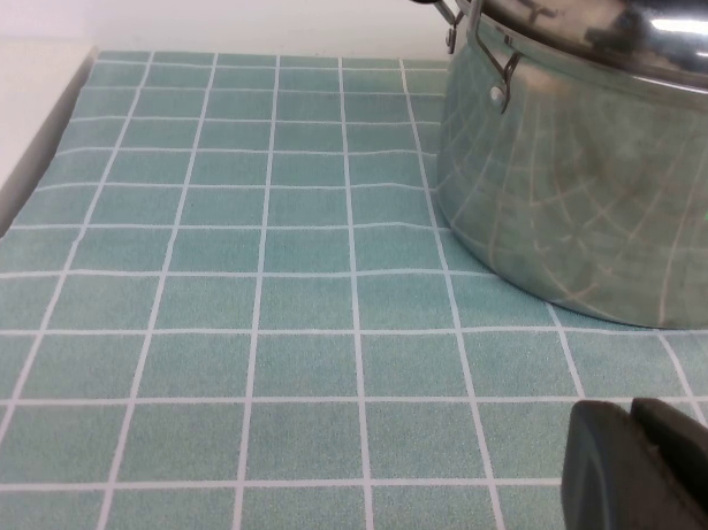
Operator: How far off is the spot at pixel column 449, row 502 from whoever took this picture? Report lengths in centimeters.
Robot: I'd estimate 27.4 centimeters.
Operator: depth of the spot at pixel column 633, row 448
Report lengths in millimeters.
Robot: Close to 92 millimeters.
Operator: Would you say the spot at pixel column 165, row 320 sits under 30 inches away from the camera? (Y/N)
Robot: Y
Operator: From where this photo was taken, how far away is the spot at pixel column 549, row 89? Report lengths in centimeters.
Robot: The depth is 30.0 centimeters.
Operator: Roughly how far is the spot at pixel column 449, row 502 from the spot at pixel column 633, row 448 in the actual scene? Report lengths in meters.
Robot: ~0.195 meters
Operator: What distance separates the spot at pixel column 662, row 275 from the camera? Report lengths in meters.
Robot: 0.328 meters or so.
